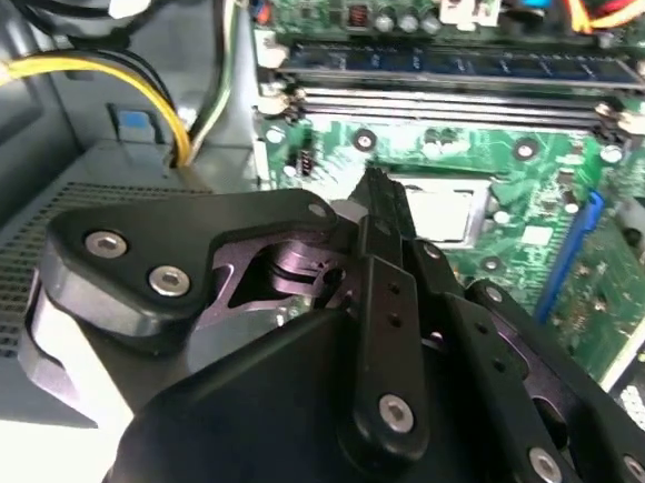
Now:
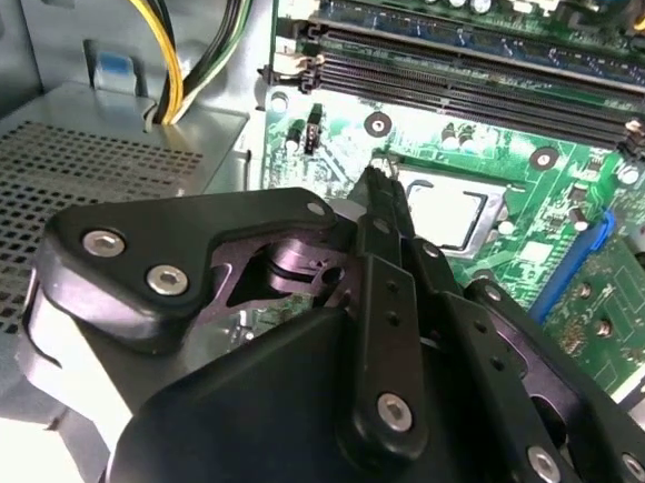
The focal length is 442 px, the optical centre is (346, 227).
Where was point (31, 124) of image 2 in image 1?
[74, 185]
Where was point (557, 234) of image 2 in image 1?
[554, 217]
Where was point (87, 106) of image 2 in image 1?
[116, 159]
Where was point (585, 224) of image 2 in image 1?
[575, 206]
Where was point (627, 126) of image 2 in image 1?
[598, 110]
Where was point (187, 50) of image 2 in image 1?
[191, 99]
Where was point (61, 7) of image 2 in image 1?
[84, 80]
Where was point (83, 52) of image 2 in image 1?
[108, 114]
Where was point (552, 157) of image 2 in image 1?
[532, 147]
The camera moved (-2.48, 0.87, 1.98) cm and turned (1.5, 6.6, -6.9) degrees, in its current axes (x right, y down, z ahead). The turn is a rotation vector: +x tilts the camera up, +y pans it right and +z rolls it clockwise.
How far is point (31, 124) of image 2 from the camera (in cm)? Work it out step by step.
Same point in image 1: (74, 185)
Lens distortion: small
Corrected for the turn = (74, 185) rotated by (-1.5, -6.6, 6.9) degrees = (6, 156)
Shift in y = 156 - 124 = 32 px
Pixels from centre = 156 - 227 = -71 px
Depth = (focal length * move down - pixels from centre * move ahead) / shift = (442 * 0.87 - (-71) * 1.98) / 32 = (384.54 - (-140.58)) / 32 = 525.12 / 32 = 16.4 cm
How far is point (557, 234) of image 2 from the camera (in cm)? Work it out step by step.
Same point in image 1: (554, 217)
Lens distortion: small
Corrected for the turn = (554, 217) rotated by (-1.5, -6.6, 6.9) degrees = (494, 250)
Shift in x = 494 - 557 = -63 px
Pixels from centre = 494 - 346 = 148 px
Depth = (focal length * move right - pixels from centre * move ahead) / shift = (442 * (-2.48) - 148 * 1.98) / (-63) = (-1096.16 - 293.04) / (-63) = -1389.2 / (-63) = 22.1 cm
